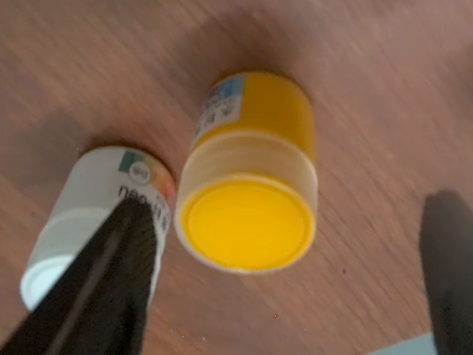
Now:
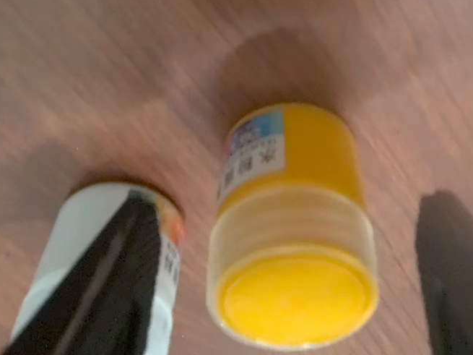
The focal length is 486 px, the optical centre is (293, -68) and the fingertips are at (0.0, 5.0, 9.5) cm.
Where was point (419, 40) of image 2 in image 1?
[356, 13]
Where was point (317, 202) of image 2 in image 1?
[265, 145]
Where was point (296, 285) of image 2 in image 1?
[246, 209]
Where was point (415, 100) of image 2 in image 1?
[359, 66]
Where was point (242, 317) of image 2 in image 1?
[203, 236]
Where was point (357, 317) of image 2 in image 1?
[300, 245]
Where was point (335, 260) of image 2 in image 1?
[277, 189]
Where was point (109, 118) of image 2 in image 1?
[105, 89]
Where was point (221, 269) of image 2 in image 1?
[186, 193]
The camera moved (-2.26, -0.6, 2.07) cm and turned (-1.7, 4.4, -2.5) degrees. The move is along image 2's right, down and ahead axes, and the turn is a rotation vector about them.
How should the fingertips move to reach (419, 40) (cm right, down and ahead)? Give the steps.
Same point in image 1: (356, 13)
Lens distortion: small
Without the rotation = (356, 13) rotated by (1.7, -4.4, 2.5) degrees = (315, 0)
Shift in x = 315 - 419 = -104 px
Pixels from centre = 315 - 293 = 22 px
Depth = (focal length × move right - pixels from centre × move ahead) / shift = (486 × (-2.26) - 22 × 2.07) / (-104) = (-1098.36 - 45.54) / (-104) = -1143.9 / (-104) = 11.0 cm
Right of the camera ≈ 2.9 cm
Down from the camera ≈ 2.3 cm
Offset = (right, down, depth) - fingertips = (2.9, 2.3, 11.0) - (0.0, 5.0, 9.5) = (2.9, -2.7, 1.5) cm
Would the fingertips close on that exact spot? no
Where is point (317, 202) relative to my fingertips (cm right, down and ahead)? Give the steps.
Same point in image 1: (265, 145)
Lens distortion: small
Without the rotation = (265, 145) rotated by (1.7, -4.4, 2.5) degrees = (219, 127)
Shift in x = 219 - 317 = -98 px
Pixels from centre = 219 - 293 = -74 px
Depth = (focal length × move right - pixels from centre × move ahead) / shift = (486 × (-2.26) - (-74) × 2.07) / (-98) = (-1098.36 - (-153.18)) / (-98) = -945.18 / (-98) = 9.6 cm
Right of the camera ≈ 0.5 cm
Down from the camera ≈ 5.0 cm
Offset = (right, down, depth) - fingertips = (0.5, 5.0, 9.6) - (0.0, 5.0, 9.5) = (0.5, 0.0, 0.1) cm
Would the fingertips close on that exact spot? yes
